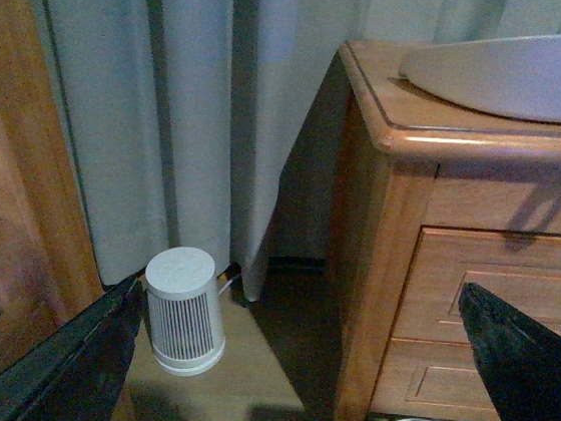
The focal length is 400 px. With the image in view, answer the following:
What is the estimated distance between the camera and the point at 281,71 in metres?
0.600

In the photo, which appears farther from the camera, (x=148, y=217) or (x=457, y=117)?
(x=148, y=217)

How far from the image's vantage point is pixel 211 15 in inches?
22.47

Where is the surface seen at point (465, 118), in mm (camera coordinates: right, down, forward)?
(159, -79, 350)

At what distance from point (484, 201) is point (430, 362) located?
23.5 centimetres

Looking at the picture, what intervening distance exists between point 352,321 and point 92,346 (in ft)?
1.476

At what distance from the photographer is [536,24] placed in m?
0.591

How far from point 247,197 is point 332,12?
0.340 metres

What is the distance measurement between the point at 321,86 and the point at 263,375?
20.82 inches

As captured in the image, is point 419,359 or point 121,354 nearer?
point 121,354

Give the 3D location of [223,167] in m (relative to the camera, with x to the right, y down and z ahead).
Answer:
(-0.102, -0.076, 0.713)

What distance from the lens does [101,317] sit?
0.268 ft

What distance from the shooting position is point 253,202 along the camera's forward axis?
73.3 cm

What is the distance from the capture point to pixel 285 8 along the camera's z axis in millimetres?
551

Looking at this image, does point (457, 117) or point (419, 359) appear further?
point (419, 359)

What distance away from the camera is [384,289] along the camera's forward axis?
0.430 m

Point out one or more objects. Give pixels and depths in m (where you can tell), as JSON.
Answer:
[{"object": "small white ribbed cylinder", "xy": [183, 310], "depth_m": 0.662}, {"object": "dustpan", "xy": [505, 73]}]

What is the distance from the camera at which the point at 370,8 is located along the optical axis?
2.043 ft
